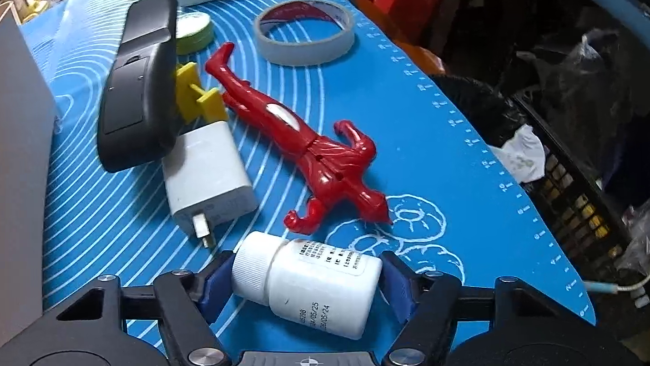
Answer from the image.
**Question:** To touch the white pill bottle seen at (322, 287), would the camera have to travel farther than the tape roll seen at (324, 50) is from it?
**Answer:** No

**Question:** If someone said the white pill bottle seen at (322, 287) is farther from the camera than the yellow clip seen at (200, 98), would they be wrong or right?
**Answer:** Wrong

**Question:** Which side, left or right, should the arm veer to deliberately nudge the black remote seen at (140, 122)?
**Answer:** Left

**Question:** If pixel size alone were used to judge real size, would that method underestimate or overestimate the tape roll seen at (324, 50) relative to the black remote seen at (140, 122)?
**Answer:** Underestimate

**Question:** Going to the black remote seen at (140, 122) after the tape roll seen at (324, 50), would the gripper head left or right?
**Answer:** Left

